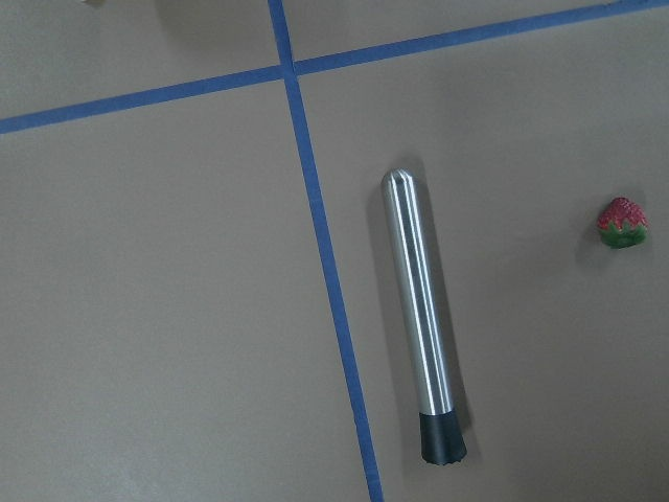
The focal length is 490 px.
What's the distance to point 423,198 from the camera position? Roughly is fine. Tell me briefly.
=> Measured from the camera, point 423,198 is 14 inches away.
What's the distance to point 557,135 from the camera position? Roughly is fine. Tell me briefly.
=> Measured from the camera, point 557,135 is 14 inches away.
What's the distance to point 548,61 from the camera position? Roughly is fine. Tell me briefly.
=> Measured from the camera, point 548,61 is 14 inches away.
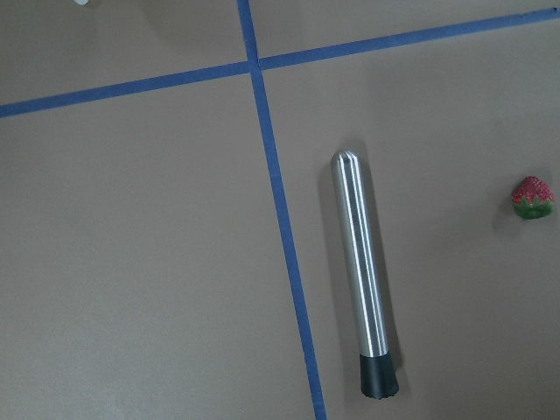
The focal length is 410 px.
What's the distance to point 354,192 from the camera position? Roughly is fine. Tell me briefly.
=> Measured from the camera, point 354,192 is 13 inches away.
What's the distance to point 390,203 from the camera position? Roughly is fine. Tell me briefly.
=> Measured from the camera, point 390,203 is 14 inches away.
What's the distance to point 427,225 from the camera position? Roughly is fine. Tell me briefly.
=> Measured from the camera, point 427,225 is 14 inches away.
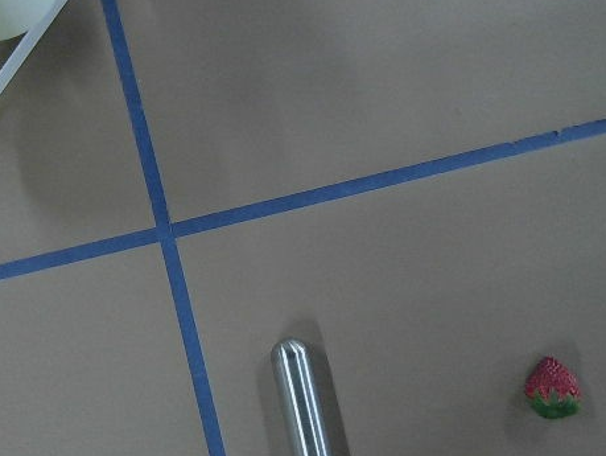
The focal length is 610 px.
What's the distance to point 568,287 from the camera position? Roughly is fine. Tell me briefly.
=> Measured from the camera, point 568,287 is 16 inches away.
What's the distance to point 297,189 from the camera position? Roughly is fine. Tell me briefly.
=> Measured from the camera, point 297,189 is 16 inches away.
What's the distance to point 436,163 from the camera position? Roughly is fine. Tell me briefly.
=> Measured from the camera, point 436,163 is 16 inches away.
